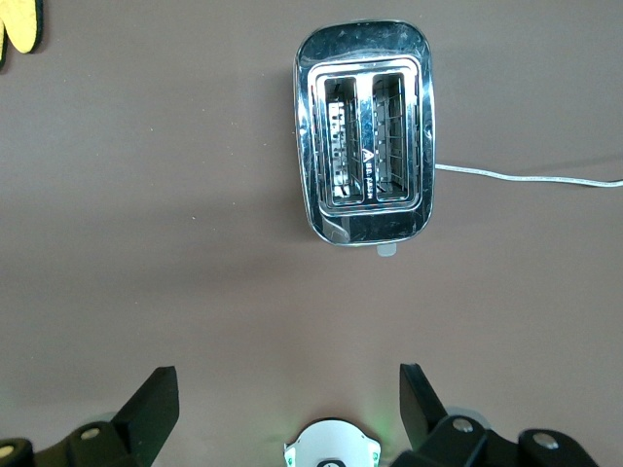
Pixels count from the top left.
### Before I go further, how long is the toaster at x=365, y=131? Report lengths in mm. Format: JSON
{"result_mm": 245}

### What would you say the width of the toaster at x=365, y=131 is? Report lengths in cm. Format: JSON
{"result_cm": 15.3}

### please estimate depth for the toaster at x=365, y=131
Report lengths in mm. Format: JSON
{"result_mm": 424}

